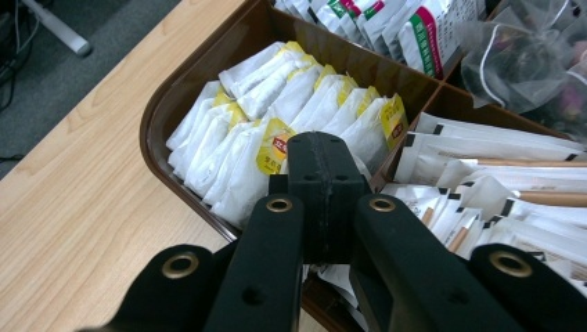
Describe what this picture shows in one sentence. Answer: A black gripper reaches over a brown divided tray on a wooden-topped table, with tea bags with yellow tags, paper-wrapped sticks and other small packets sorted into its compartments.
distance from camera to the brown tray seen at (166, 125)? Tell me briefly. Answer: Looking through the camera, the brown tray seen at (166, 125) is about 17.9 cm away.
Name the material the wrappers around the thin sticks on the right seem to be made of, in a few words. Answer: White paper, by the look
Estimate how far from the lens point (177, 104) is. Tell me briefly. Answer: In this image, the depth of point (177, 104) is roughly 18.2 cm.
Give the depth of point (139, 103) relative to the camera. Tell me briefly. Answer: Point (139, 103) lies at roughly 25.6 cm from the camera.
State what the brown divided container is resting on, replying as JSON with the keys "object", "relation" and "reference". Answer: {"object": "brown divided container", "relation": "on", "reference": "table"}
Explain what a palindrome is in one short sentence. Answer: A palindrome is a word or phrase that reads the same forwards and backwards.
